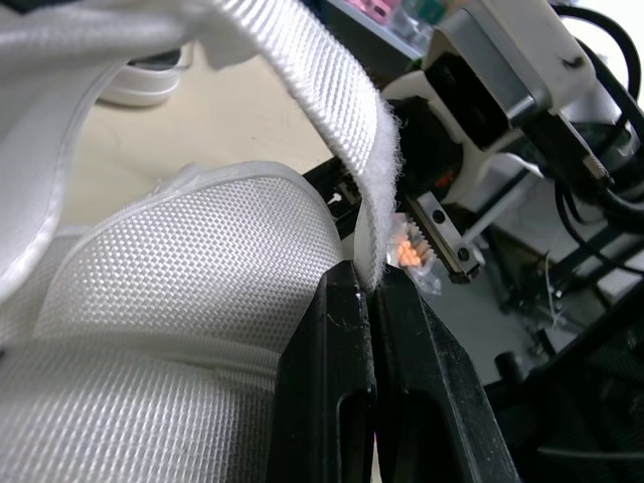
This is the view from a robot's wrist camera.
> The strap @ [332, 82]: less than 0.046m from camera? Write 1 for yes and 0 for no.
0
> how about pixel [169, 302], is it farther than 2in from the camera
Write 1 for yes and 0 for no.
1
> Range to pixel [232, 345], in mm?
Approximately 85mm
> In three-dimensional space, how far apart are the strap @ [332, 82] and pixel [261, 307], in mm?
Approximately 51mm
